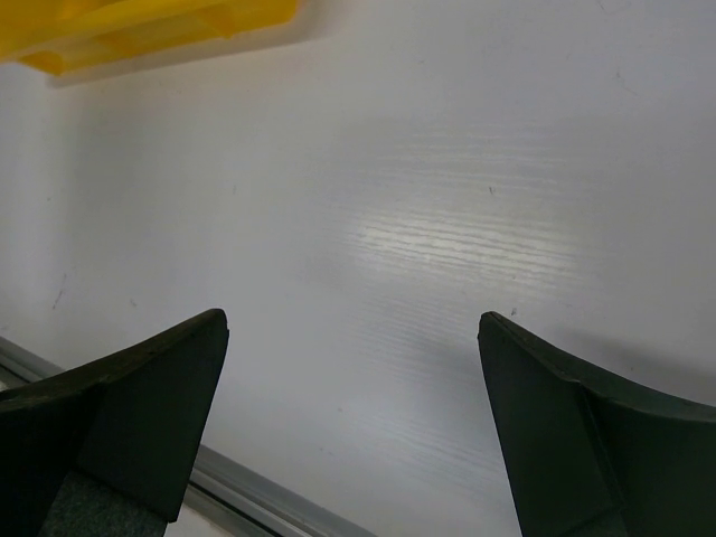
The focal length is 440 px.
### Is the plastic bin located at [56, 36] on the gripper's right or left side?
Left, I think.

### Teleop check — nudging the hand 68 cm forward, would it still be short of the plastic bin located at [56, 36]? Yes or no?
No.

